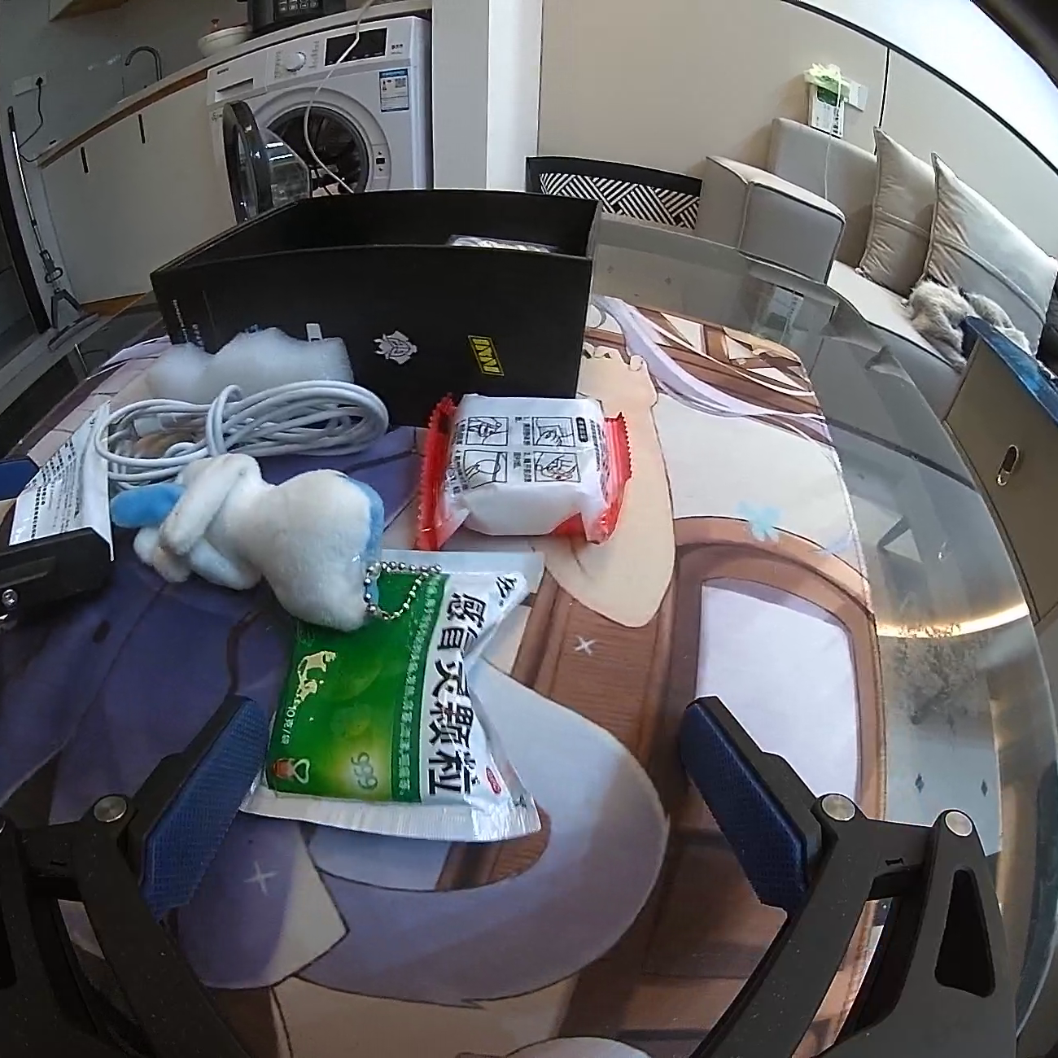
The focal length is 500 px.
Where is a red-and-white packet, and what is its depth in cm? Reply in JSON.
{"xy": [508, 465], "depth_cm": 14.3}
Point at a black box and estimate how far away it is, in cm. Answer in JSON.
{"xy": [431, 317], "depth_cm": 15.2}
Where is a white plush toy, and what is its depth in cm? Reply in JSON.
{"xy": [309, 534], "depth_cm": 11.2}
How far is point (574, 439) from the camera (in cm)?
14.8
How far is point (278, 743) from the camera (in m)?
0.107
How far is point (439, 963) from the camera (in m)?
0.082
